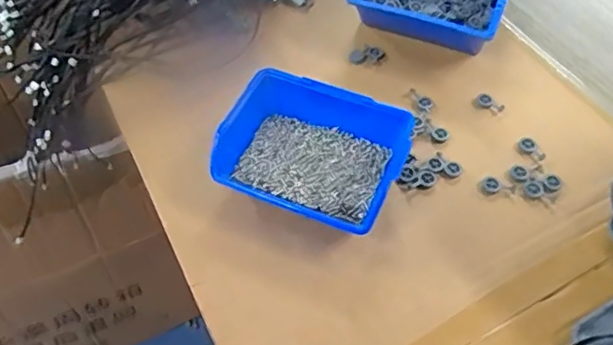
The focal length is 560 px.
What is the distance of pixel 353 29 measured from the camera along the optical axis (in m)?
0.471

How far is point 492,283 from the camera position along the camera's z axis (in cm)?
33.4

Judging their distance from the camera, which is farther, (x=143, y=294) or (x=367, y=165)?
(x=143, y=294)

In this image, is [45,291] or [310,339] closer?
[310,339]

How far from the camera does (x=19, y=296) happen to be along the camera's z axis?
78.8 cm

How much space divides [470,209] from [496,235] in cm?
2.4

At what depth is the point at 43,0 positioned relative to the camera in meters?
0.486

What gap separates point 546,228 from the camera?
0.357 metres

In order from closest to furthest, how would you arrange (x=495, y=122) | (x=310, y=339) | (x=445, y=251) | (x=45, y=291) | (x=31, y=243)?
(x=310, y=339) < (x=445, y=251) < (x=495, y=122) < (x=31, y=243) < (x=45, y=291)

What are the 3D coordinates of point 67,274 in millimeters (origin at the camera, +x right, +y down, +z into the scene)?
(-334, 142, 794)

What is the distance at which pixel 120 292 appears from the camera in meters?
0.883

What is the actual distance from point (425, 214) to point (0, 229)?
1.754 ft

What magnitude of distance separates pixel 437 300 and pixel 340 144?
4.59 inches

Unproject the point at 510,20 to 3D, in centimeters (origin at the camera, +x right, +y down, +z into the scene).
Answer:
(18.0, -13.4, 48.4)

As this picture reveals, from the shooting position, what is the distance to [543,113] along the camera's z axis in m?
0.410

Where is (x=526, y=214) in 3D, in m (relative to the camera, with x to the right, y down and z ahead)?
(0.143, 0.027, 0.362)

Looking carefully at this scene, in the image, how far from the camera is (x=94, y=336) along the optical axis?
0.945 meters

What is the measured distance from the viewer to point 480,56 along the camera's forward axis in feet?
1.475

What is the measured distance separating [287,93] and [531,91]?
0.192 meters

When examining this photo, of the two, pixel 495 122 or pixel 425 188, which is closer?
pixel 425 188

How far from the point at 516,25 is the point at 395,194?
224 millimetres

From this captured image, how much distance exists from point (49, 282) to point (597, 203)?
70.7 cm

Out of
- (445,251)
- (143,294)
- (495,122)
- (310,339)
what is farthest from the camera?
(143,294)
